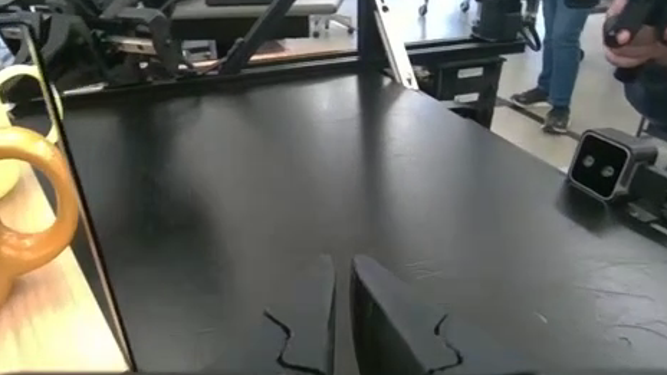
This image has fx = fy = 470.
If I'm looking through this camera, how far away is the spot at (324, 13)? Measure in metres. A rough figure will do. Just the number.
0.86
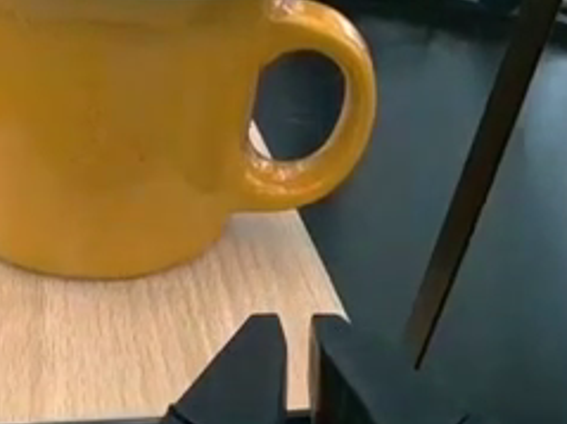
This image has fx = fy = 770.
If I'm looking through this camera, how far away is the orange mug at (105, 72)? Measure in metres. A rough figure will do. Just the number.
0.19
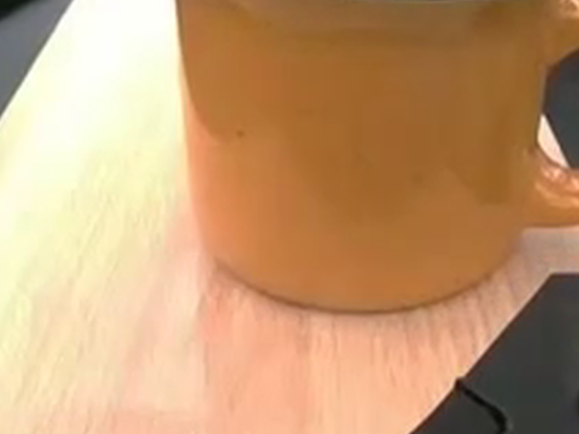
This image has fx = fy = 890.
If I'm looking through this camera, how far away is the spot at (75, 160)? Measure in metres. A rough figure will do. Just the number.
0.31
